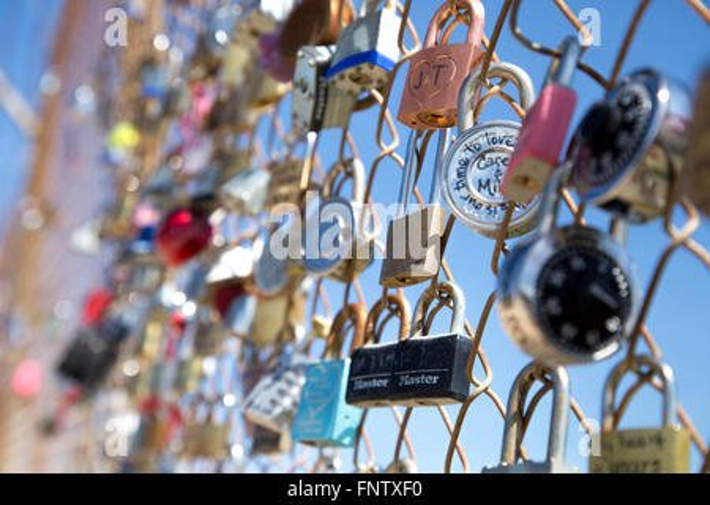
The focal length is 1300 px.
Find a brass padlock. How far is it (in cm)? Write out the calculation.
Position in the image: (415, 226)
Edges: (404, 286), (444, 130)
Size in the image = √((444 − 404)² + (286 − 130)²) = 161 px
Physical size ≈ 7.4 cm
Depth = focal length × physical size / size in the image = 1300 × 7.4 / 161 = 59.8 cm
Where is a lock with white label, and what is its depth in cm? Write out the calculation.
Position in the image: (486, 161)
Edges: (483, 235), (491, 63)
Size in the image = √((491 − 483)² + (235 − 63)²) = 172 px
Physical size ≈ 7.5 cm
Depth = focal length × physical size / size in the image = 1300 × 7.5 / 172 = 56.7 cm
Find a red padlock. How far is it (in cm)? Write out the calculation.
Position in the image: (543, 130)
Edges: (518, 201), (576, 38)
Size in the image = √((576 − 518)² + (201 − 38)²) = 173 px
Physical size ≈ 6.5 cm
Depth = focal length × physical size / size in the image = 1300 × 6.5 / 173 = 48.8 cm
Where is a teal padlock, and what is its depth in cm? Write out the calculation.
Position in the image: (330, 390)
Edges: (317, 445), (351, 305)
Size in the image = √((351 − 317)² + (445 − 305)²) = 144 px
Physical size ≈ 7.4 cm
Depth = focal length × physical size / size in the image = 1300 × 7.4 / 144 = 66.8 cm
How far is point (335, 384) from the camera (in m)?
0.664
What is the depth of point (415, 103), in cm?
63.0
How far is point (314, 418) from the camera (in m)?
0.672
